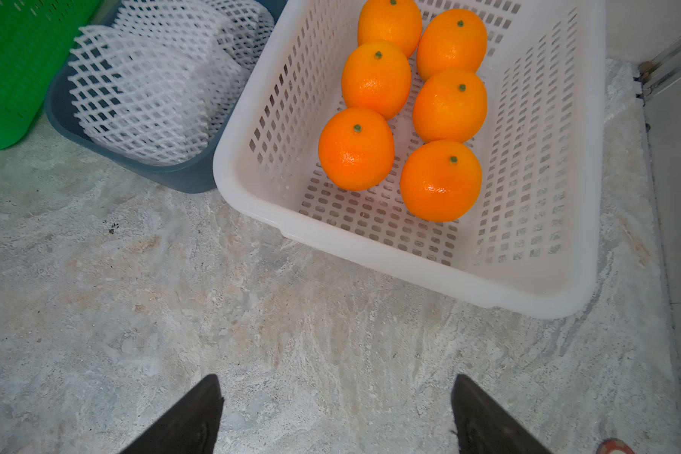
For horizontal centring in the image, the white basket located at (513, 257) has to move to the left.
The orange located at (377, 73), when compared with the green basket located at (29, 30) in the photo, sits on the right.
In the frame, the white basket located at (513, 257) relative to the grey-blue bin located at (188, 177) is on the right.
